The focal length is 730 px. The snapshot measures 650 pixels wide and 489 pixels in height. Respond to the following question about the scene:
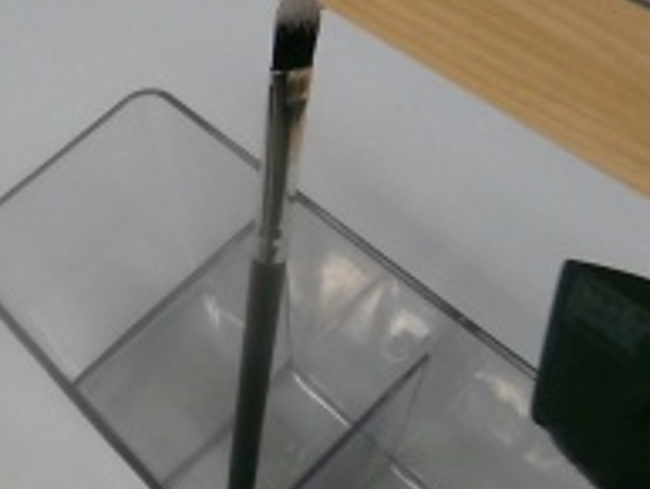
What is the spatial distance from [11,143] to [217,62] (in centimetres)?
9.2

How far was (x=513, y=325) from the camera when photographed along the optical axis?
0.250 meters

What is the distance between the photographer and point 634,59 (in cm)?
33.3

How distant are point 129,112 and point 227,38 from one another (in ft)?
0.529

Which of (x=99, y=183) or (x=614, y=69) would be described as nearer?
(x=99, y=183)

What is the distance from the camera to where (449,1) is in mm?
351

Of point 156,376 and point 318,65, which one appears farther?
point 318,65

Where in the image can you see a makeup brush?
(267,278)

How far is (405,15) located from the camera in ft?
1.140

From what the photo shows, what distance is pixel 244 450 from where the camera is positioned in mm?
174

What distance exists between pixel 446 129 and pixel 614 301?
0.208 m

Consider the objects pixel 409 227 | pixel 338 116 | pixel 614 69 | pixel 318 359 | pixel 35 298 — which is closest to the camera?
pixel 35 298

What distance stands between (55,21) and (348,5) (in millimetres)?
136

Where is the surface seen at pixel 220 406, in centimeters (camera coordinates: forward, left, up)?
(23.2, 3.4, -5.2)

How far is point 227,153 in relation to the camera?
0.168m

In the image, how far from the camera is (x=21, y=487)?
217 mm

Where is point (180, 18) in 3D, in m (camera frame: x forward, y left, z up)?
(0.320, 0.064, 0.100)

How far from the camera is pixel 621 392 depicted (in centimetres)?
8.6

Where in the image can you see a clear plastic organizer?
(129,220)
